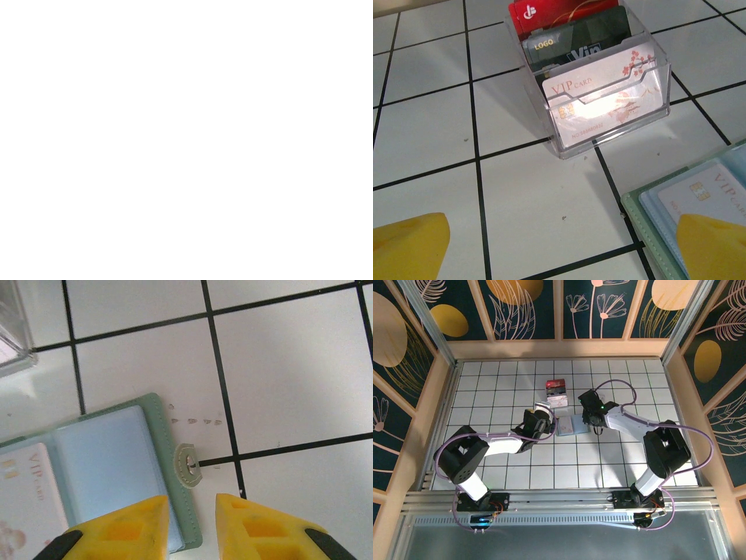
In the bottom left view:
Input: Which side of the fingers is the white VIP credit card near (23, 490) on, and how far over? (in centimetres)
Output: left by 11 centimetres
Input: Still short of the white VIP credit card near (23, 490) after the jaws advance 2 centimetres straight ahead? Return a boolean.
Output: true
